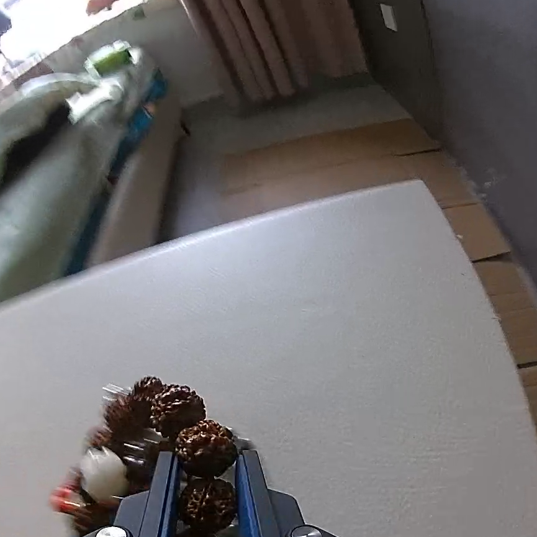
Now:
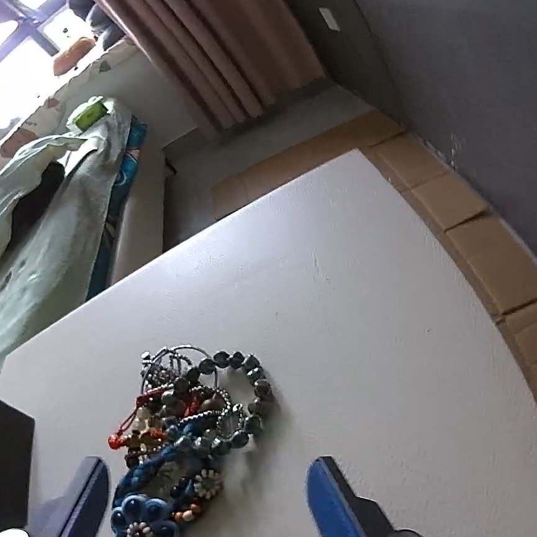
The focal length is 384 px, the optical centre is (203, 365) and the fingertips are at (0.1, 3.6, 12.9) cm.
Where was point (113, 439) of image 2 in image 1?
[59, 490]
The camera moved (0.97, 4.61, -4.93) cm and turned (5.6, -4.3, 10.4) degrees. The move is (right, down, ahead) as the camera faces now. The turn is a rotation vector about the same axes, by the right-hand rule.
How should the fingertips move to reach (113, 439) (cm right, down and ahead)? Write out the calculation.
Match in image 1: (59, 490)
Lens distortion: too large to triangulate
Depth ≈ 21.5 cm
Right of the camera ≈ -5.2 cm
Down from the camera ≈ 4.2 cm
From the fingertips = (right, down, depth) − fingertips = (-5.2, 4.2, 21.5) − (0.1, 3.6, 12.9) = (-5.3, 0.6, 8.6) cm
Between the fingers? no
